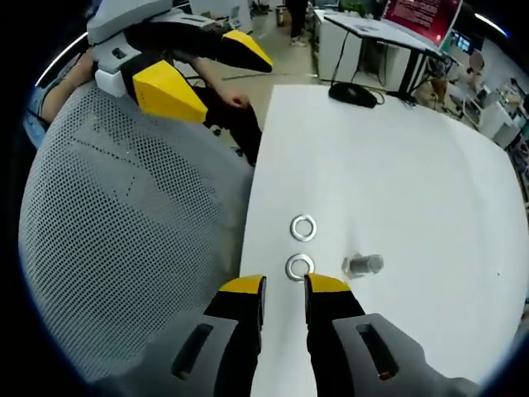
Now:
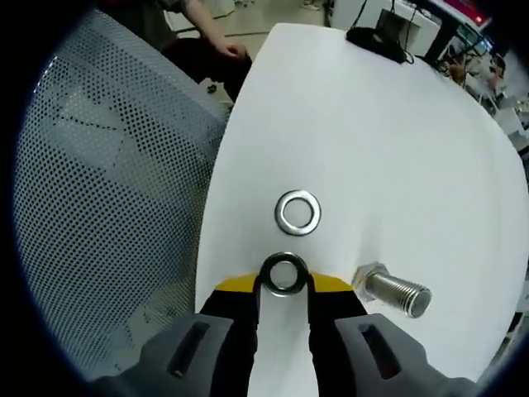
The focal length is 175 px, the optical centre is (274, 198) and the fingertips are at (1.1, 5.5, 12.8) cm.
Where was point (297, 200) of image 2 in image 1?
[302, 220]
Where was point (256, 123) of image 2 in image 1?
[272, 174]
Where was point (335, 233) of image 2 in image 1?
[328, 238]
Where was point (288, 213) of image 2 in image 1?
[298, 228]
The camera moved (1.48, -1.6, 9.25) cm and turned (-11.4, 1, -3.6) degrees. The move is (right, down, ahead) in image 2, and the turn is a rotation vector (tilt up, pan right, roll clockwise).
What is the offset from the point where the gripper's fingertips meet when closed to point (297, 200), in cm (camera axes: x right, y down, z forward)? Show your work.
Match in image 1: (302, 220)
Lens distortion: small
Without the rotation = (302, 220) rotated by (11.4, -1, 3.6) degrees = (298, 187)
Shift in y = 187 − 200 = -13 px
Pixels from centre = 187 − 198 = -11 px
Depth = (focal length × move down − pixels from centre × move ahead) / shift = (175 × (-1.6) − (-11) × 9.25) / (-13) = (-280 − (-101.75)) / (-13) = -178.25 / (-13) = 13.7 cm
Right of the camera = (x − centre x) × depth / focal length = (297 − 274) × 13.7 / 175 = 1.8 cm
Down from the camera = (y − centre y) × depth / focal length = (200 − 198) × 13.7 / 175 = 0.2 cm
Offset = (right, down, depth) − fingertips = (1.8, 0.2, 13.7) − (1.1, 5.5, 12.8) = (0.7, -5.3, 0.9) cm
If I closed now, would that point be between the fingertips? no
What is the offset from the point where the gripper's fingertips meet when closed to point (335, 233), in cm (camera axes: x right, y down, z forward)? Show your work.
Match in image 1: (328, 238)
Lens distortion: small
Without the rotation = (328, 238) rotated by (11.4, -1, 3.6) degrees = (322, 206)
Shift in y = 206 − 233 = -27 px
Pixels from centre = 206 − 198 = 8 px
Depth = (focal length × move down − pixels from centre × move ahead) / shift = (175 × (-1.6) − 8 × 9.25) / (-27) = (-280 − 74) / (-27) = -354 / (-27) = 13.1 cm
Right of the camera ≈ 4.9 cm
Down from the camera ≈ 2.8 cm
Offset = (right, down, depth) − fingertips = (4.9, 2.8, 13.1) − (1.1, 5.5, 12.8) = (3.8, -2.7, 0.3) cm
If I closed now, would that point be between the fingertips? no
